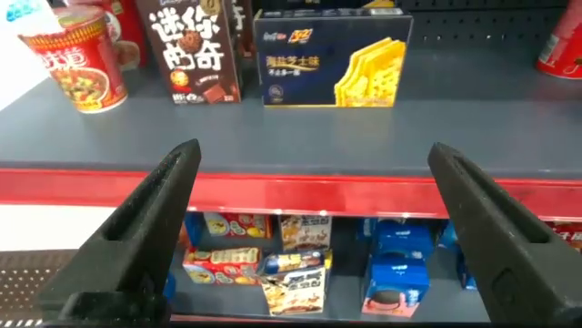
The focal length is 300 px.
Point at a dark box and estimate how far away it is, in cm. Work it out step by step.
Position in the image: (332, 50)
Edges: (257, 57), (404, 57)
Size in the image = 404 - 257 = 147 px
Physical size ~ 15.0 cm
Depth = focal length * physical size / size in the image = 300 * 15.0 / 147 = 30.6 cm
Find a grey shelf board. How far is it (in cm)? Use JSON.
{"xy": [479, 104], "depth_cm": 35.3}
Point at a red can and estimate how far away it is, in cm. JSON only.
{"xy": [560, 57], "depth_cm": 38.6}
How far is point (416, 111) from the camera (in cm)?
34.4
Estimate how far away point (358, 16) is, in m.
0.282
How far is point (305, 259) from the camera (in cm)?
47.4
